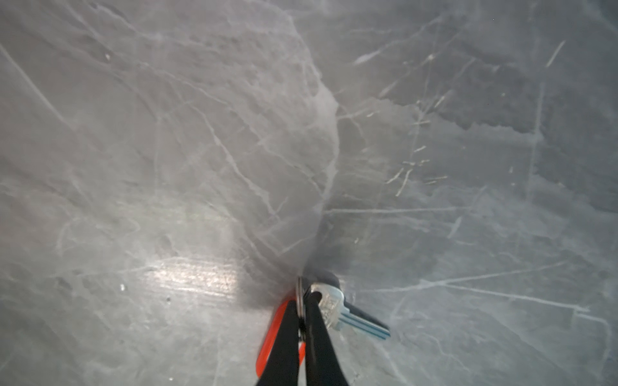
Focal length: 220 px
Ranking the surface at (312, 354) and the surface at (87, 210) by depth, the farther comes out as the surface at (87, 210).
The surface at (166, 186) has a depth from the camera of 9.6 cm.
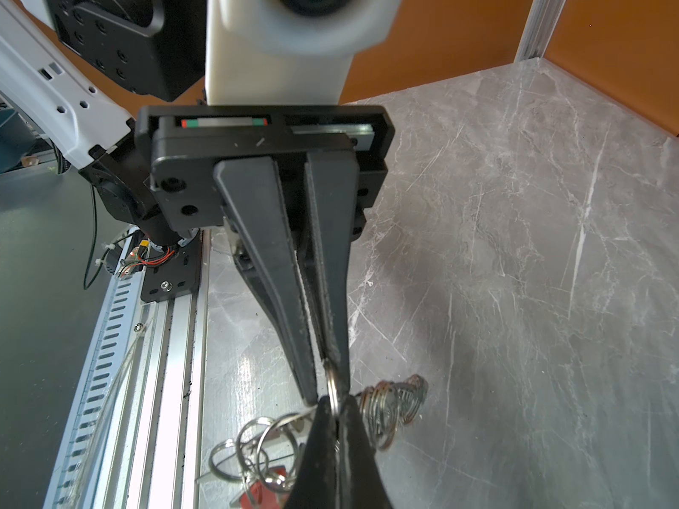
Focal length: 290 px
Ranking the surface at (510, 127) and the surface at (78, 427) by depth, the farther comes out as the surface at (510, 127).
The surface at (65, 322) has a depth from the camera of 35.7 cm.
